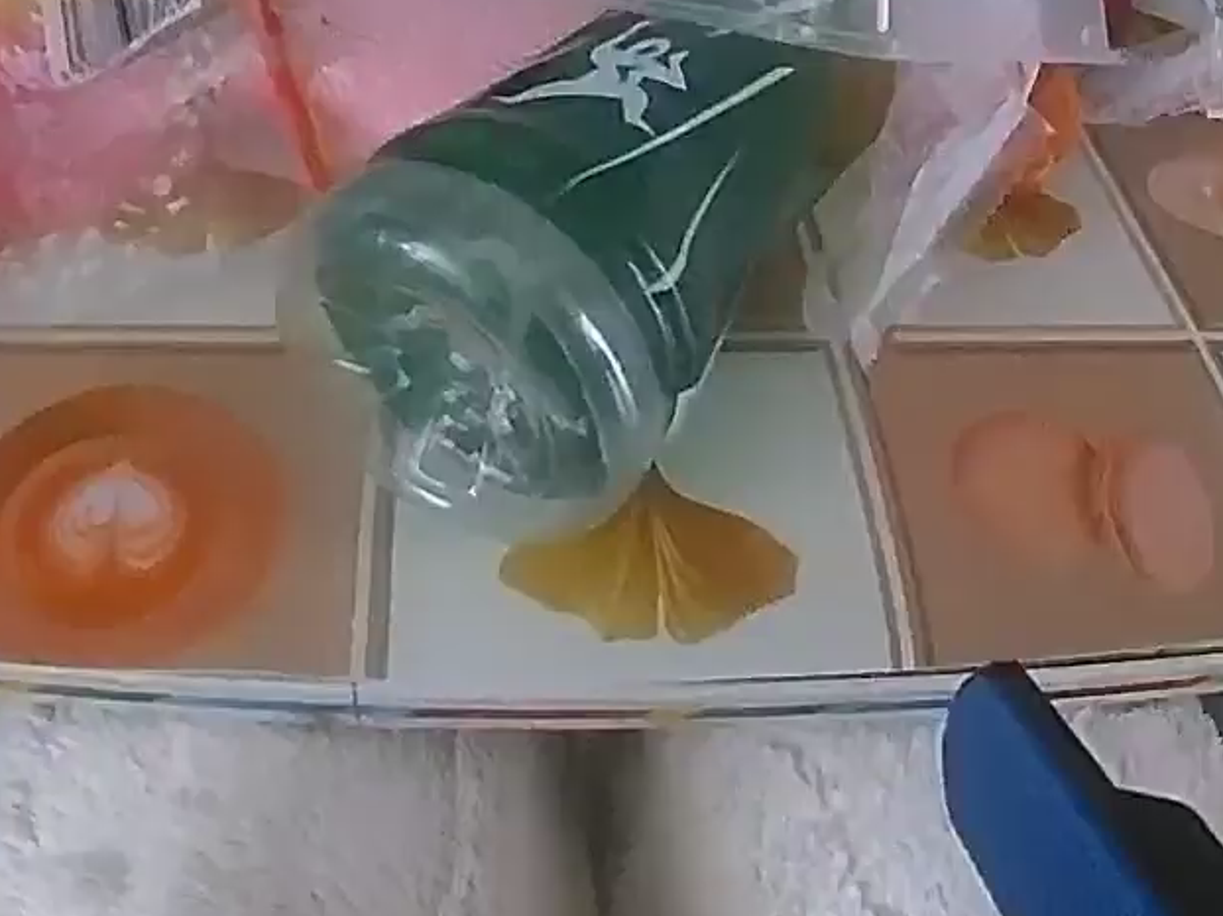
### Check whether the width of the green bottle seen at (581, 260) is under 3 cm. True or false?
False

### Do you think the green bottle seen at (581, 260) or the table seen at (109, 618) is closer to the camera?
green bottle

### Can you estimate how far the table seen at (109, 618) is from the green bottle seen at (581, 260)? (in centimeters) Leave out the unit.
10.6

